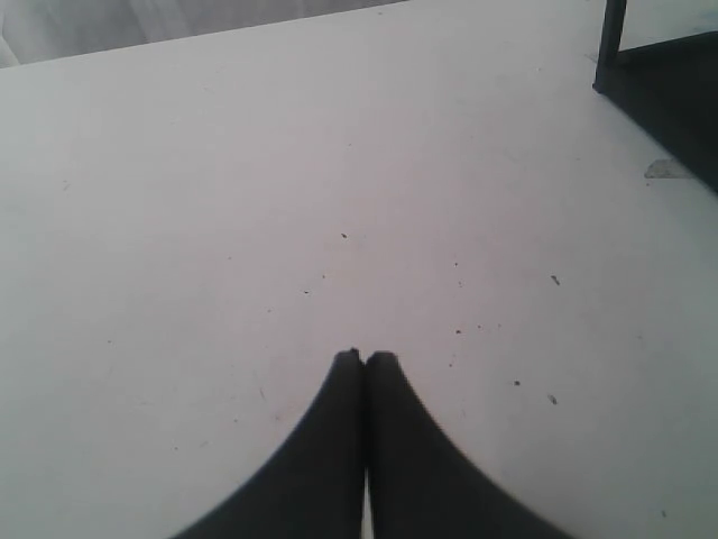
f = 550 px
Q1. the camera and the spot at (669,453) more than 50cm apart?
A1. no

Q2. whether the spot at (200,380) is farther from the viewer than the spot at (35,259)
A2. no

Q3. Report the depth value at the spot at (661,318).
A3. approx. 29.6cm

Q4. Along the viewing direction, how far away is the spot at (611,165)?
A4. approx. 40.8cm

